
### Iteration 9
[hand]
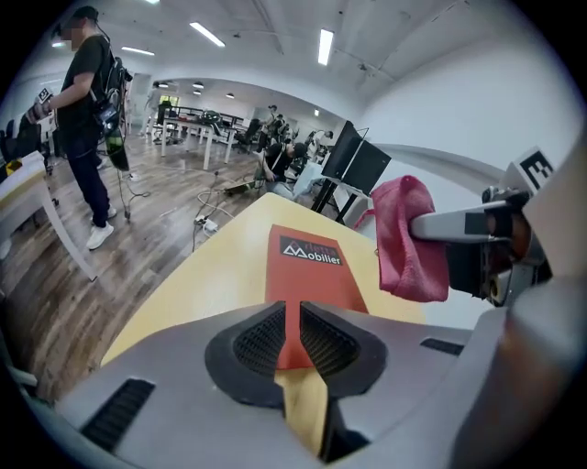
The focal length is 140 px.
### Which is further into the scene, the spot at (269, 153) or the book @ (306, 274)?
The spot at (269, 153)


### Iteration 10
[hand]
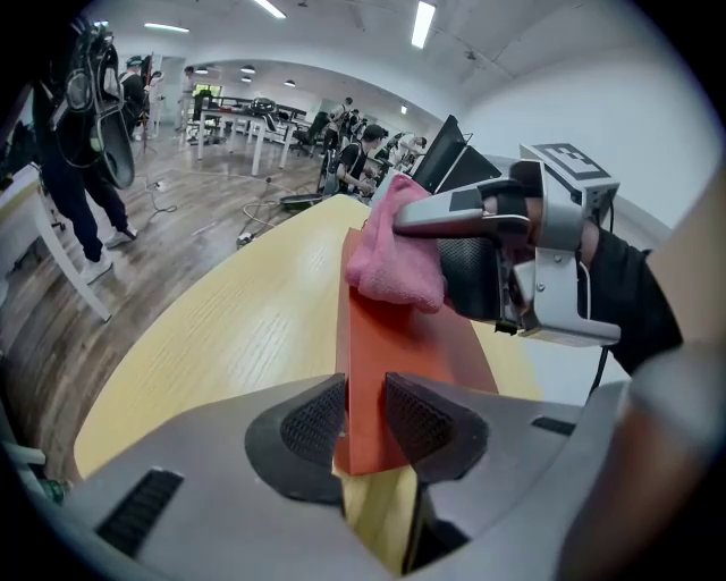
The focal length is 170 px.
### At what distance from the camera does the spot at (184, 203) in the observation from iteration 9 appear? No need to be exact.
4 feet

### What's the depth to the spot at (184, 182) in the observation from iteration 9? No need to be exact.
5 feet


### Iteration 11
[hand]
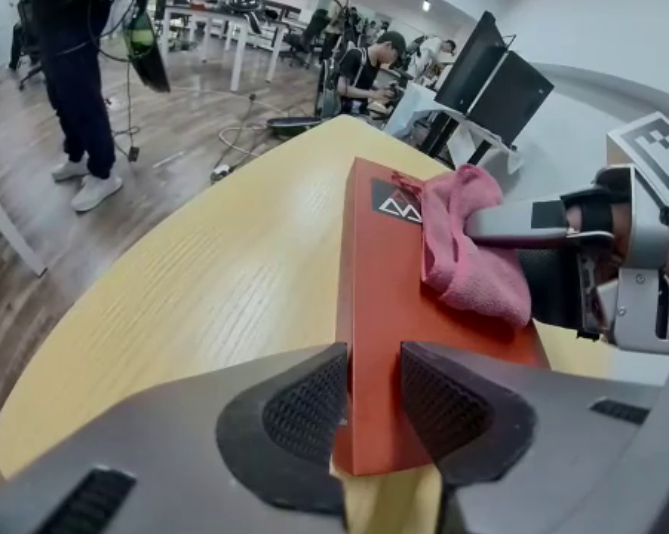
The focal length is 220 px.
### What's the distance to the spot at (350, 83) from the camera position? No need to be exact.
4 feet


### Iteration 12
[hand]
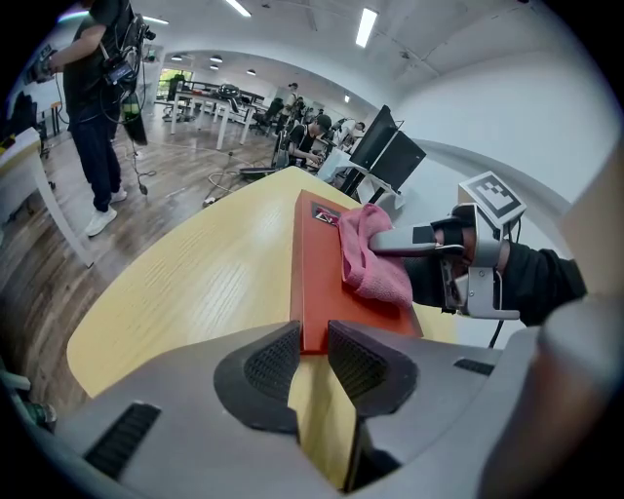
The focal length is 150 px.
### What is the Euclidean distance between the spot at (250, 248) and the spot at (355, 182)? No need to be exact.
6 feet

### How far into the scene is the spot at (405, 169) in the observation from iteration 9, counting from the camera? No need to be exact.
4 feet

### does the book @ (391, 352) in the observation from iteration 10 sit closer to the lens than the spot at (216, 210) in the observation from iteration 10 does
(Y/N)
Y

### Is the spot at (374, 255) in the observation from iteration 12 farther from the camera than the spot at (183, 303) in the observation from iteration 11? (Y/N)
Y

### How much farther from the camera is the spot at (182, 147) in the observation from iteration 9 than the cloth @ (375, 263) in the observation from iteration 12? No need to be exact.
8 feet

